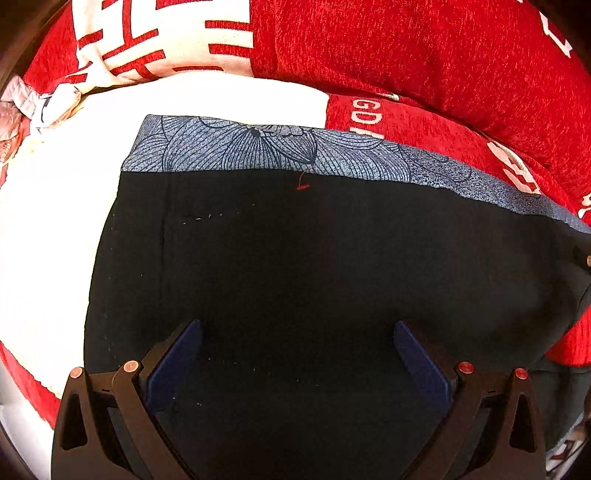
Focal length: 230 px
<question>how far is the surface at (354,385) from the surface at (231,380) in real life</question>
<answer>Just about 6.7 centimetres.</answer>
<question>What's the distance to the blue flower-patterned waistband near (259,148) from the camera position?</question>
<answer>Maybe 14.6 centimetres.</answer>
